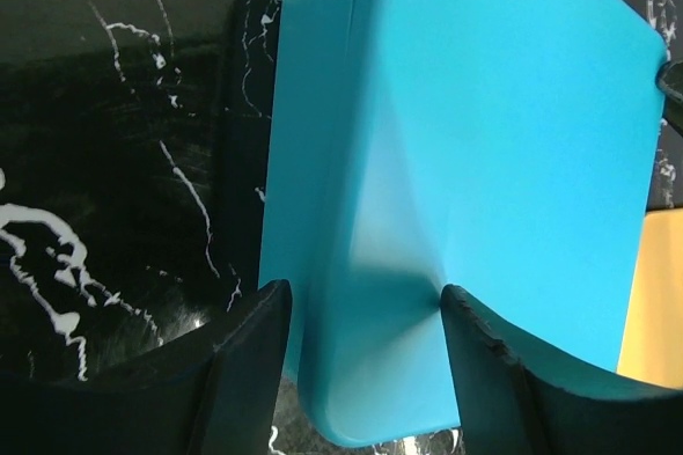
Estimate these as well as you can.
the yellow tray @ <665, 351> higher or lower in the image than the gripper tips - lower
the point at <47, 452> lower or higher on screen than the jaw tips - lower
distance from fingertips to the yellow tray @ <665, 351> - 0.44 meters
